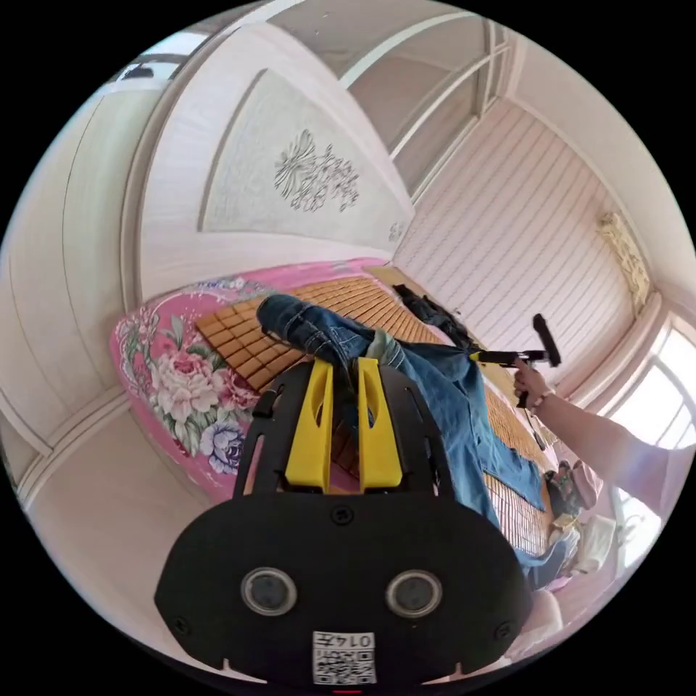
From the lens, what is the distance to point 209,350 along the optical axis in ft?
0.805

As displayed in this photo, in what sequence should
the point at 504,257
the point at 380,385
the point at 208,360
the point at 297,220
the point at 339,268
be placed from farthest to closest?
the point at 504,257
the point at 339,268
the point at 297,220
the point at 208,360
the point at 380,385

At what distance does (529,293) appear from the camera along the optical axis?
133.6cm

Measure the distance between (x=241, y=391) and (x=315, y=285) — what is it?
1.294 feet

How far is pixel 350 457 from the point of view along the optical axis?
0.239 metres

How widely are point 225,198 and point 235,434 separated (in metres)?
0.357

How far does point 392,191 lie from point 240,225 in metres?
0.827

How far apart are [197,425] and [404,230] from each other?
5.755 feet

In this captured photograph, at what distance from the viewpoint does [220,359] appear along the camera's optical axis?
247 millimetres

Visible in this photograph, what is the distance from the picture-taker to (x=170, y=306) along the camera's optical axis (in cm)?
23.8

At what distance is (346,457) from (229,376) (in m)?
0.184

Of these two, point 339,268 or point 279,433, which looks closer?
point 279,433

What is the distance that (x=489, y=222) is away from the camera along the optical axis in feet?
4.120

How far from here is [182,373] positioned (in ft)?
0.657

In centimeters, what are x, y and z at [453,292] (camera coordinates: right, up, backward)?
(91.7, 55.4, -162.7)

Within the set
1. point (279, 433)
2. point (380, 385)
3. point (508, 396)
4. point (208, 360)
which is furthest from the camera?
point (508, 396)

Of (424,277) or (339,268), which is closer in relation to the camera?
(339,268)

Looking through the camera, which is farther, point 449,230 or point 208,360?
point 449,230

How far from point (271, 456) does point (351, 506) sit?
0.034 meters

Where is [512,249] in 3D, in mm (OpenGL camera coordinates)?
(1379, 890, -1261)

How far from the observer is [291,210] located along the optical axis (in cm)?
39.0

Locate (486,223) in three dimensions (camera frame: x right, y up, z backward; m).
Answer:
(1.143, 1.097, -1.267)

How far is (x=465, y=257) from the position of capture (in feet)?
4.814
